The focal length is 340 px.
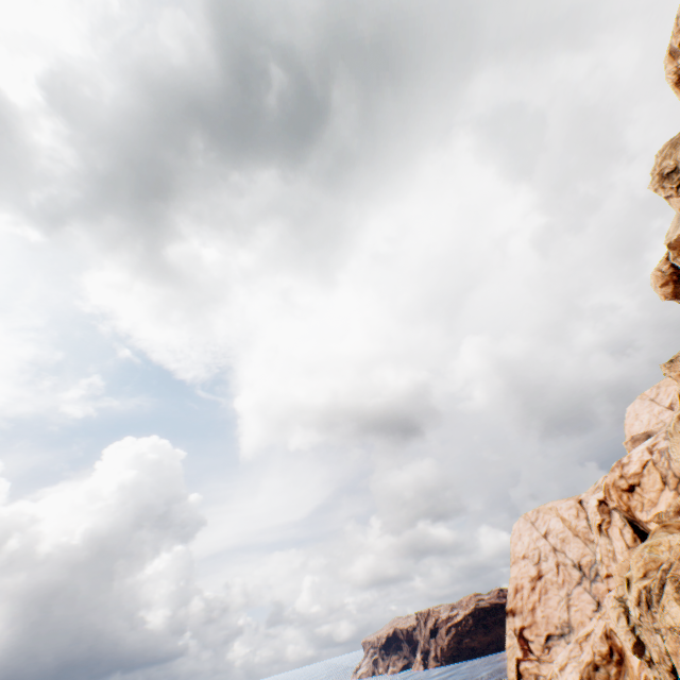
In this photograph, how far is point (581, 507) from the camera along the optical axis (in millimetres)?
71625

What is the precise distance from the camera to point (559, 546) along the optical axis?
74.6 meters

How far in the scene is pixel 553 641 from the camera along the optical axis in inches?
2635

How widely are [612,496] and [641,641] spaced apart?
23.5 metres

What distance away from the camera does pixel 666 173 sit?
64.8ft

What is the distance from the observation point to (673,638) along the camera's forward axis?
98.8ft

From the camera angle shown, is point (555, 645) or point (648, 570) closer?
point (648, 570)

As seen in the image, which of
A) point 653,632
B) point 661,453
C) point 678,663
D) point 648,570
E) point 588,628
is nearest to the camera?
point 678,663

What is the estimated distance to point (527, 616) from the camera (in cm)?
7225

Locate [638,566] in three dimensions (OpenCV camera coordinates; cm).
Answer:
(3208, 2441, 3659)

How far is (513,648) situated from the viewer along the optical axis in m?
67.6

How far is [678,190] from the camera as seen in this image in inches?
757

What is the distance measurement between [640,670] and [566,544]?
115 ft

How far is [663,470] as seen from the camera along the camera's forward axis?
157 ft

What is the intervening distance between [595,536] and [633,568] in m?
27.3

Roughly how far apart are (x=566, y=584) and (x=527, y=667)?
56.4 feet

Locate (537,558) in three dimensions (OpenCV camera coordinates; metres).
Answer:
(44.93, 49.77, 77.50)

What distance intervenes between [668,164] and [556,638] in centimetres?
8671

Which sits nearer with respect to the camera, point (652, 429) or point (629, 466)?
point (629, 466)

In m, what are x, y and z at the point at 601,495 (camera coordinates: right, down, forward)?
(47.30, 28.11, 61.41)

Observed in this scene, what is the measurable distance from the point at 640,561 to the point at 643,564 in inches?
16.3

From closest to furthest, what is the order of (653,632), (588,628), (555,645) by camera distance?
(653,632) < (588,628) < (555,645)

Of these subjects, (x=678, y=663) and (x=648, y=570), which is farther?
(x=648, y=570)
